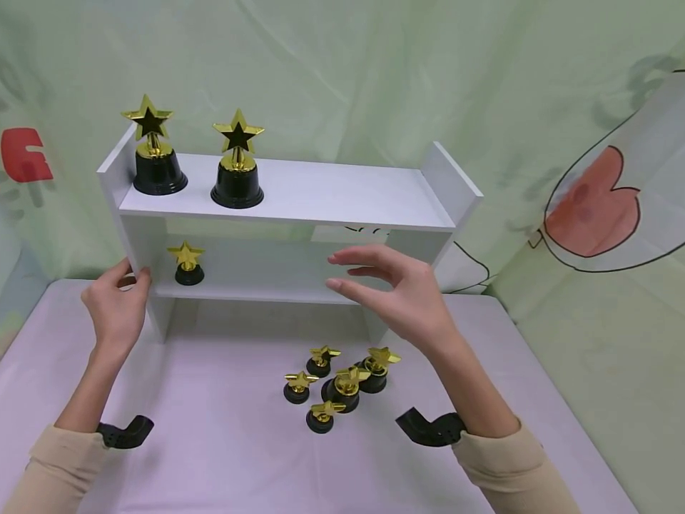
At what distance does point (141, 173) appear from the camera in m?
0.37

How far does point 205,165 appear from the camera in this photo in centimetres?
43.4

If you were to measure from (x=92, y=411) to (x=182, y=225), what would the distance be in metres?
0.35

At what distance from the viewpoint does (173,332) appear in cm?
62.5

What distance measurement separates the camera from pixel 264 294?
0.55 m

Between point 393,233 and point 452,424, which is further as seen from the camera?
point 393,233

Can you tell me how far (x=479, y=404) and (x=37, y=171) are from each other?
28.35 inches

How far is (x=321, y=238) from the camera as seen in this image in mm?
676

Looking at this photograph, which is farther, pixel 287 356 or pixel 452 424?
pixel 287 356

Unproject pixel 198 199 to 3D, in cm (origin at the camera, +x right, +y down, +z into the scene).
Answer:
(-17.2, -7.7, 38.9)

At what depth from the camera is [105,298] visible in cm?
36.5

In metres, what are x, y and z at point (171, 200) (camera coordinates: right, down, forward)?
(-0.203, -0.076, 0.380)

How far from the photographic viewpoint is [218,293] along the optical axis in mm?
522

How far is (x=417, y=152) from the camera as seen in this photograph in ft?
1.78

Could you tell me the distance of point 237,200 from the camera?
39.8 centimetres

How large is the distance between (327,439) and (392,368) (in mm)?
187

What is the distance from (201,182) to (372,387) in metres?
0.48

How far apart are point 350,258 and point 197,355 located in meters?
0.41

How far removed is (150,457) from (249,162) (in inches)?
18.92

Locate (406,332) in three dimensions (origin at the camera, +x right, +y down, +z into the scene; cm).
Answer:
(5.8, 7.8, 33.5)

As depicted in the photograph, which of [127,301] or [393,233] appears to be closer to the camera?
[127,301]
